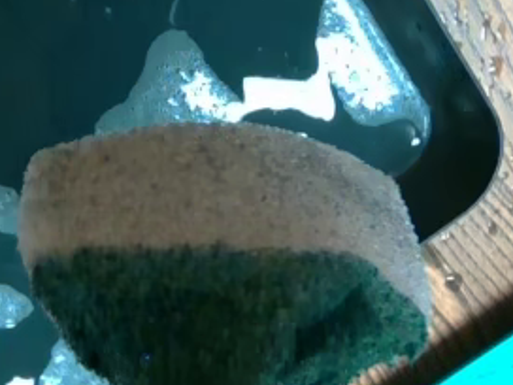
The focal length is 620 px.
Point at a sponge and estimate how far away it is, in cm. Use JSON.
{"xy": [217, 238], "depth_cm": 6.9}
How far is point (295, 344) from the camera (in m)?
0.075
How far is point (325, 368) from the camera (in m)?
0.081
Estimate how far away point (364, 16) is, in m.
0.216
